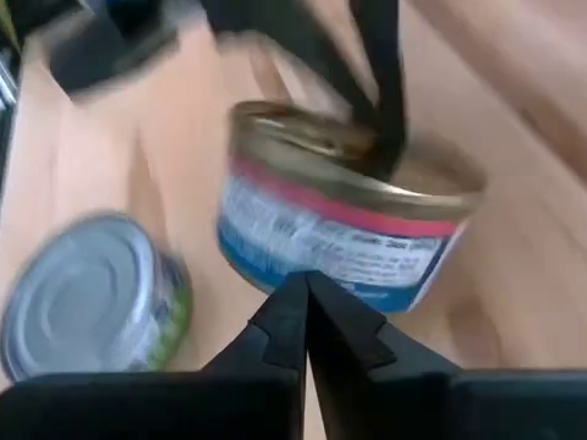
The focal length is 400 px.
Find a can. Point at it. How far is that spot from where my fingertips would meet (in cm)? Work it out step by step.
Where the fingertips would meet: pixel (312, 287), depth ≈ 10.9 cm
Can: pixel (95, 318), depth ≈ 17.1 cm
Ahead = object depth - fingertip depth = 17.1 - 10.9 = 6.2 cm
Right of the fingertips ≈ -8.8 cm
Down from the fingertips ≈ 2.4 cm
Total distance = sqrt(ahead^2 + right^2 + down^2) = sqrt(6.2^2 + (-8.8)^2 + 2.4^2) = 11.0 cm
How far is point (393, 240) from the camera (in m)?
0.117
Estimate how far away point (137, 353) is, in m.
0.165
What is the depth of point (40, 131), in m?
0.327
